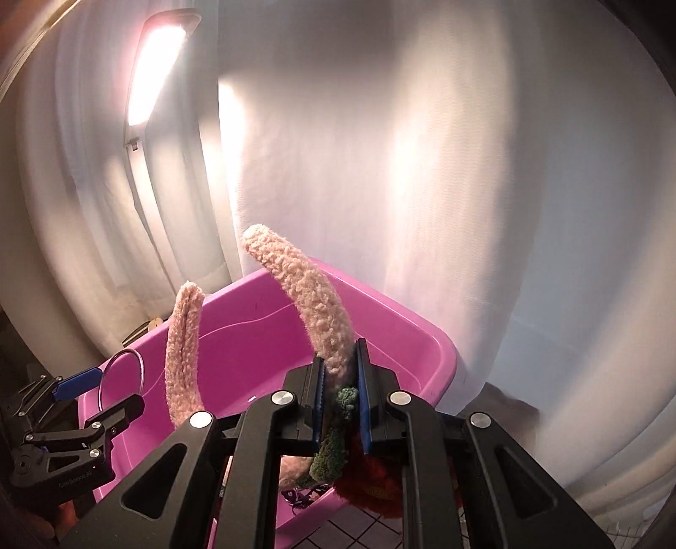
What's the depth to the spot at (401, 269)? I need it in m.
Answer: 0.249 m.
Is the spot at (347, 407) nearer to the camera than the spot at (298, 156), or the other way round?
Answer: The spot at (347, 407).
Which is nearer to the camera, would you say: the spot at (347, 184) or the spot at (346, 115)?
Answer: The spot at (346, 115).
Identify whichever of the spot at (369, 445) and the spot at (426, 356) lies farther from the camera.
Answer: The spot at (426, 356).
What's the length of the vector from the spot at (426, 356) to the spot at (401, 269)? I need it in m.
Answer: 0.087 m.
